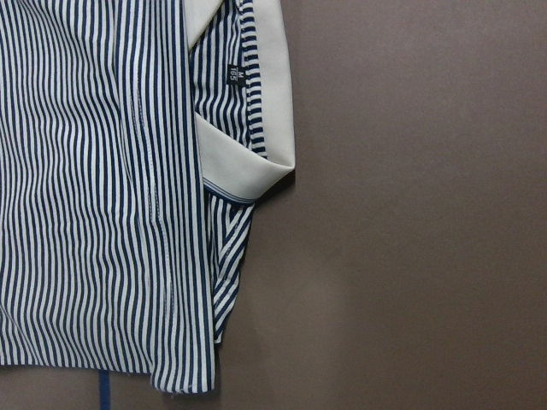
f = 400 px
What's the z-distance of pixel (26, 232) from the camera?

Depth: 32.7 centimetres.

Measure the straight-line distance from pixel (309, 101) to pixel (26, 232).

Approximately 25.5 centimetres.

Depth check: which is nearer the camera, pixel (154, 247) or pixel (535, 148)?

It's pixel (535, 148).

Pick the nearer of pixel (376, 243) and pixel (120, 260).

Should be pixel (376, 243).

Range to pixel (220, 229)?

I'd estimate 27.7 centimetres.

How much distance lies between pixel (220, 229) and pixel (120, 260), point to point?

I'd say 8.8 centimetres.

